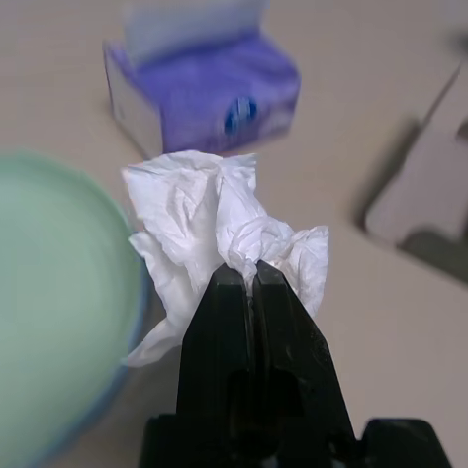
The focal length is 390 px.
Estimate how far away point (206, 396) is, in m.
0.073
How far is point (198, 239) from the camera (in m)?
0.131
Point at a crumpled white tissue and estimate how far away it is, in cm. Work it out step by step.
Pixel: (217, 226)
Edge pixels: (144, 259), (327, 257)
Size in the image = sqrt((327 - 144)^2 + (259 - 257)^2) = 183 px
Actual size ≈ 6.2 cm
Depth = focal length * actual size / size in the image = 390 * 6.2 / 183 = 13.2 cm
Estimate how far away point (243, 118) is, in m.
0.271
